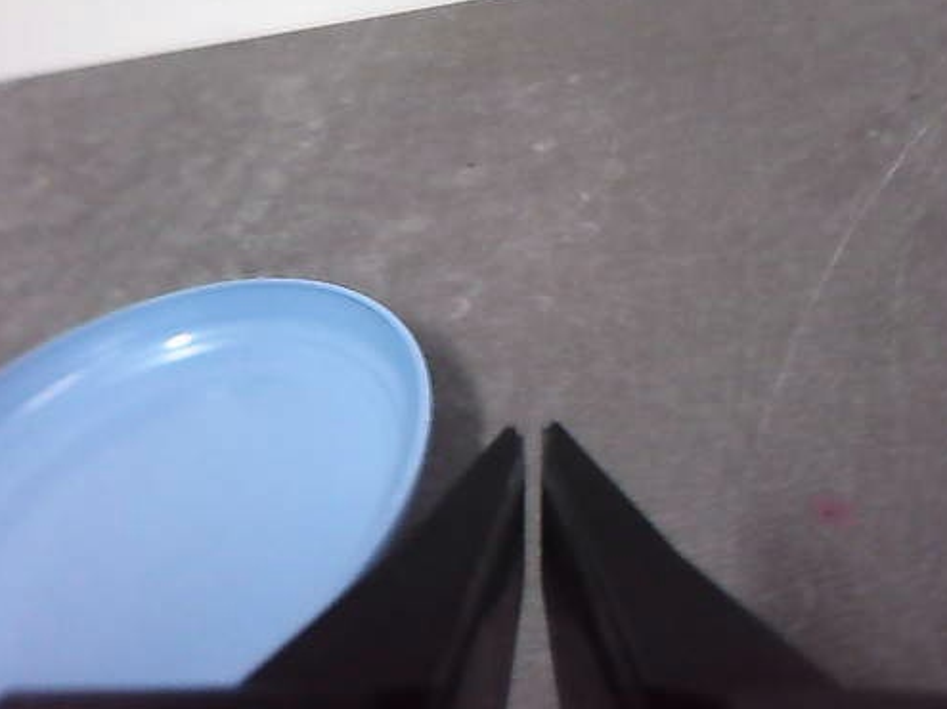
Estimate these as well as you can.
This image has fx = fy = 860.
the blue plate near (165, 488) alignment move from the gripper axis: 12.6 centimetres to the left / 11.5 centimetres down
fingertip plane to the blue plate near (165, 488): 14.6 centimetres
